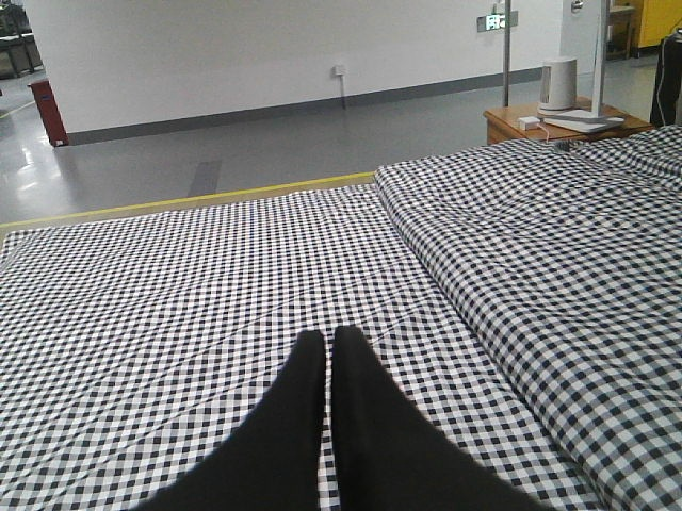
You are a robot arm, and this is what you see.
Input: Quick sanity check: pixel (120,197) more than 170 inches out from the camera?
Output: no
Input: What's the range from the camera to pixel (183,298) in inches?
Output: 41.7
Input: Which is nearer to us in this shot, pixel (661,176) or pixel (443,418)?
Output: pixel (443,418)
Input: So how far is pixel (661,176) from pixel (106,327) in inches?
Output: 47.1
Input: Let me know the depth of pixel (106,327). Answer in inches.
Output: 39.2
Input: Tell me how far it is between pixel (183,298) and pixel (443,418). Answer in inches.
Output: 22.9
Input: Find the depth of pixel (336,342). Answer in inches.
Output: 4.2
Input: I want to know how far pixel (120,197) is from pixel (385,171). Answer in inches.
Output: 94.1
